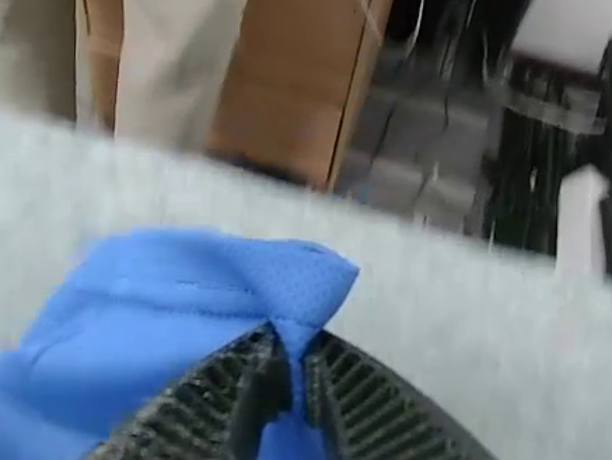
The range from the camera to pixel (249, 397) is eleven centimetres.
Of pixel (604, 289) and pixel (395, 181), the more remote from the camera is pixel (395, 181).
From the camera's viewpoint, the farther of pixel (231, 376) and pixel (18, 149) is pixel (18, 149).
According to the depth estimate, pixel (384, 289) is thirty-three centimetres from the camera.
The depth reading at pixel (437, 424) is ten centimetres.
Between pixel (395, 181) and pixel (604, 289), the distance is eighty-five centimetres.
